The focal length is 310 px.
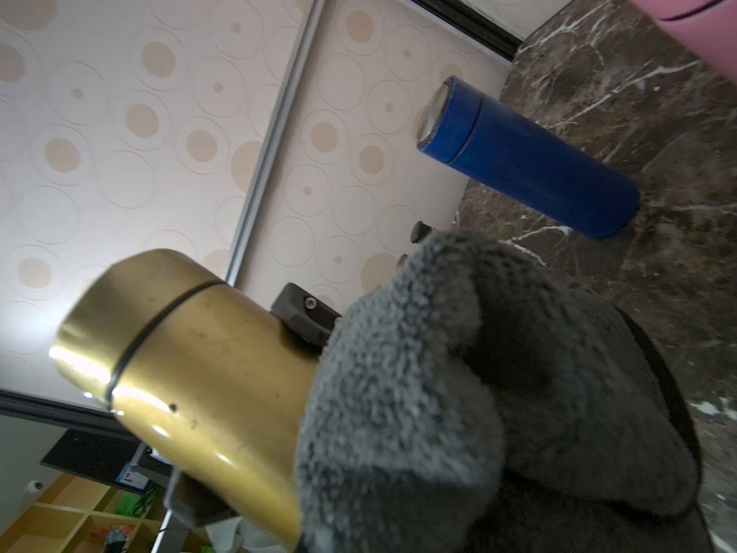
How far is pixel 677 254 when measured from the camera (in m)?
0.262

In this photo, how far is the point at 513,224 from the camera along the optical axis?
485mm

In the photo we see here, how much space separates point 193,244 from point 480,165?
0.600 metres

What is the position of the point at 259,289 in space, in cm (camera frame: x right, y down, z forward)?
(-24.5, 2.7, 69.2)

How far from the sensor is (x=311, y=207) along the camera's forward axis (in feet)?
2.243

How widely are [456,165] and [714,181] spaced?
8.12 inches

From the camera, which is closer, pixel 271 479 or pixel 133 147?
pixel 271 479

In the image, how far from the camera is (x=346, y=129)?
0.671m

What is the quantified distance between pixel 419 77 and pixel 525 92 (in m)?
0.231

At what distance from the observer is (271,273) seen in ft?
2.265

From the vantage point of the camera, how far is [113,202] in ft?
2.007

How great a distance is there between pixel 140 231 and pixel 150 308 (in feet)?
2.138

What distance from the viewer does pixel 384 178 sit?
2.303ft

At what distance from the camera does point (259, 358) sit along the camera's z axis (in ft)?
0.378

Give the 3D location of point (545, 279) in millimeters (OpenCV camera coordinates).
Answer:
(39, 1, 69)

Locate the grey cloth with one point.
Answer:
(476, 407)

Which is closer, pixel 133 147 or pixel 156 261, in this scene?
pixel 156 261

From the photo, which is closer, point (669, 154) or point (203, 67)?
point (669, 154)
